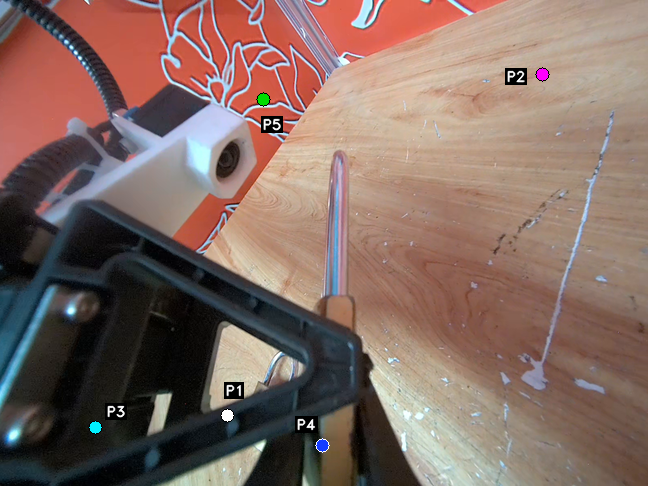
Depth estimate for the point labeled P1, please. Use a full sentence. Looking through the camera, the point labeled P1 is about 2.5 in away.
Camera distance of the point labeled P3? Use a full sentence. From where the picture was taken, the point labeled P3 is about 2.5 in away.
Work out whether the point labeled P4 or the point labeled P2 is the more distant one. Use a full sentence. In terms of distance to the camera, between the point labeled P4 and the point labeled P2 the larger belongs to the point labeled P2.
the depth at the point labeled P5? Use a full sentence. Seen from the camera, the point labeled P5 lies at a depth of 24.4 in.
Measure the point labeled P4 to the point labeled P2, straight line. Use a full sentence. distance from the point labeled P4 to the point labeled P2 is roughly 12.4 in
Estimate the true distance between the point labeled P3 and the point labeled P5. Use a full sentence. The point labeled P3 and the point labeled P5 sit about 26.0 in from each other.
